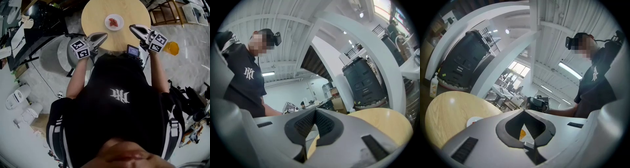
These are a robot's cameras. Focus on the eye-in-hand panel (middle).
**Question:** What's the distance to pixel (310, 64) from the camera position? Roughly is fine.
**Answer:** Looks like 93 inches.

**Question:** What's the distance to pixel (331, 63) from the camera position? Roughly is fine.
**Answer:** Looks like 48 inches.

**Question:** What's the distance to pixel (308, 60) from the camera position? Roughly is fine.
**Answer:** Looks like 85 inches.

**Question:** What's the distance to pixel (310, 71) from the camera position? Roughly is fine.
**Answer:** Looks like 129 inches.

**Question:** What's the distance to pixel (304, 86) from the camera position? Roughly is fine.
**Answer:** Looks like 139 inches.

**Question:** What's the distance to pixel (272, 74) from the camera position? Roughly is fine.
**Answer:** Looks like 67 inches.

